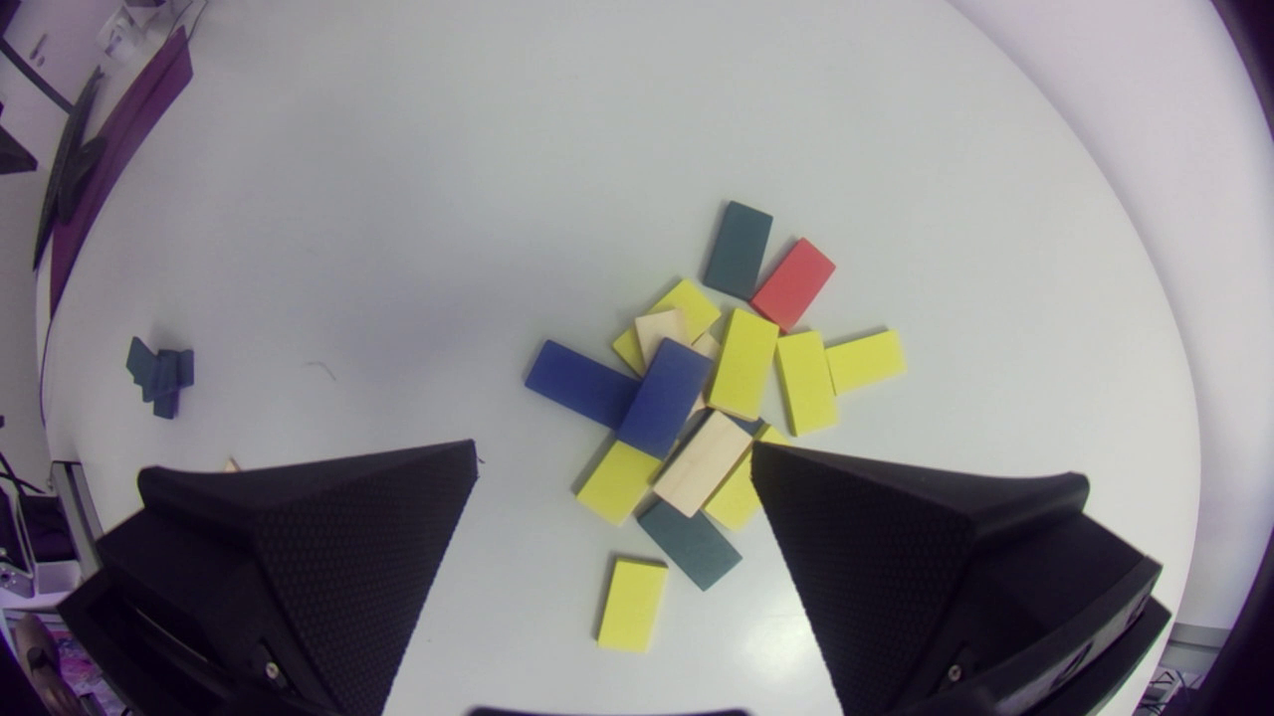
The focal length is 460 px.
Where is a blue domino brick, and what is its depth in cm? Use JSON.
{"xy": [568, 379], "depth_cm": 17.7}
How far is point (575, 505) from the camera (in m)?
0.172
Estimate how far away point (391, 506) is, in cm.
7.1
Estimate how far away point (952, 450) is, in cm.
17.6
